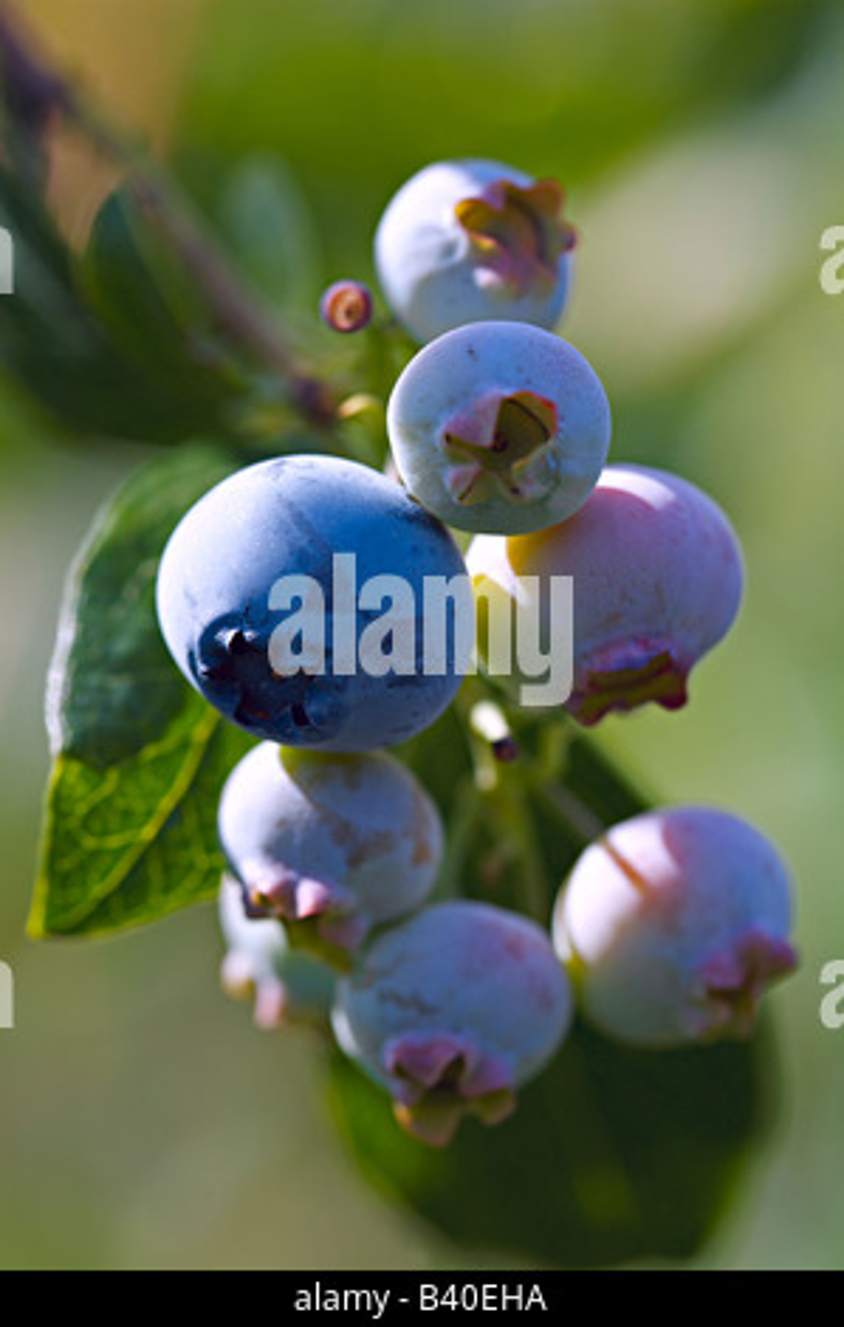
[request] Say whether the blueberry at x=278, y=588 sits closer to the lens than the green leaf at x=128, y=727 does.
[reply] Yes
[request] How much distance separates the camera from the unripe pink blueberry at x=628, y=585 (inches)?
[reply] ~4.5 inches
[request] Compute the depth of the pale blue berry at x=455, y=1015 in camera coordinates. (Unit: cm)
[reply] ~12.6 centimetres
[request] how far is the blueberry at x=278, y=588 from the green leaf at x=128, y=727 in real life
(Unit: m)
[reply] ~0.027 metres
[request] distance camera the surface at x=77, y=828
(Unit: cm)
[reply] ~12.8 centimetres
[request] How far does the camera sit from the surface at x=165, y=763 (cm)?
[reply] ~13.3 centimetres
